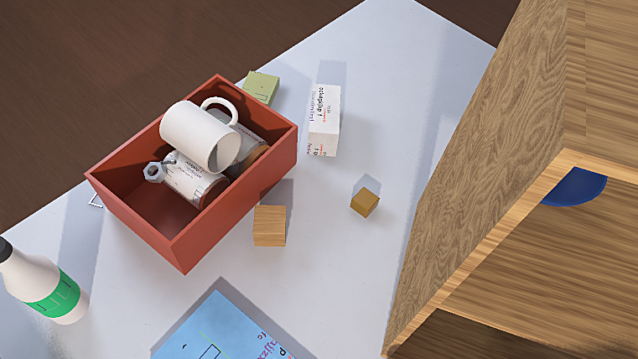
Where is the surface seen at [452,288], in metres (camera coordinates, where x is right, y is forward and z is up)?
(0.128, 0.429, -0.105)

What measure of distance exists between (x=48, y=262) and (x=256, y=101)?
1.371 feet

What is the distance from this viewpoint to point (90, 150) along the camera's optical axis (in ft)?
5.286

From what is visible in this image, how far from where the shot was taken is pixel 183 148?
74.3 centimetres

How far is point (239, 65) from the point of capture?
6.206ft

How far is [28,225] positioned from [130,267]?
20.6 centimetres

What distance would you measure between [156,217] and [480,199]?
60.7 centimetres

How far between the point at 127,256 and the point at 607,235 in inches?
28.20

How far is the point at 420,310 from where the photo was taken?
501 millimetres

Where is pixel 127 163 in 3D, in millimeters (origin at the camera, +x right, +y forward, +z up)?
(-335, 773, 29)

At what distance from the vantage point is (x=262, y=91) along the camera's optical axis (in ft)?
3.135

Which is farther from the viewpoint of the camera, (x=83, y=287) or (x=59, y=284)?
(x=83, y=287)

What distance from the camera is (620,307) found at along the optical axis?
48.1cm

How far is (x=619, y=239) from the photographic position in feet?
1.724

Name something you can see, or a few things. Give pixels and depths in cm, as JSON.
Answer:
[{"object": "block", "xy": [269, 226], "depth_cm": 75.6}, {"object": "box", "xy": [324, 120], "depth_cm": 86.2}, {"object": "nut", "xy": [151, 169], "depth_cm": 76.9}, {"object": "bottle", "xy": [36, 281], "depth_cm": 58.3}]

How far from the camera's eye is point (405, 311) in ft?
1.975
